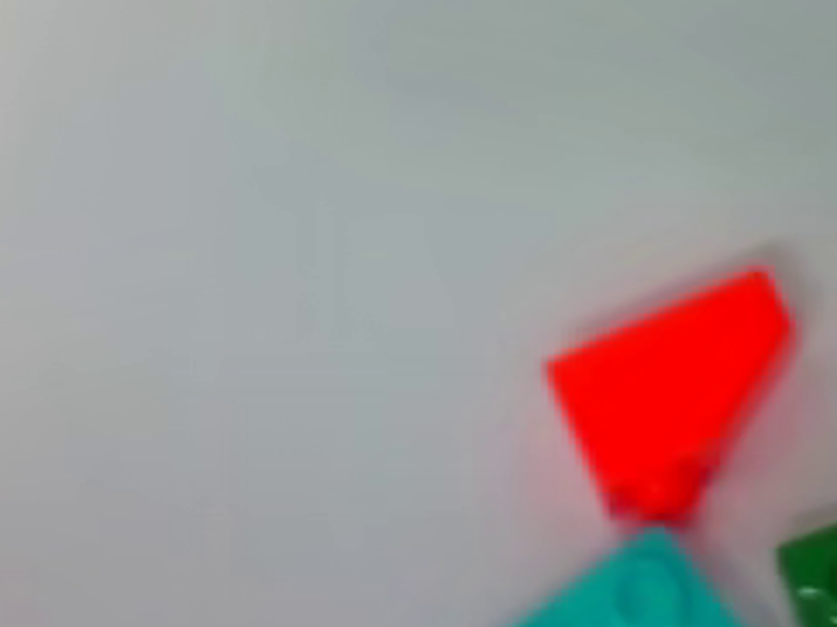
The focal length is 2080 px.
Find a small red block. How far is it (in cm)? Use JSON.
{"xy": [652, 394], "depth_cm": 25.8}
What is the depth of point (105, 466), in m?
0.27
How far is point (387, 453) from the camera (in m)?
0.27
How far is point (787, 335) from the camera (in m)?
0.26
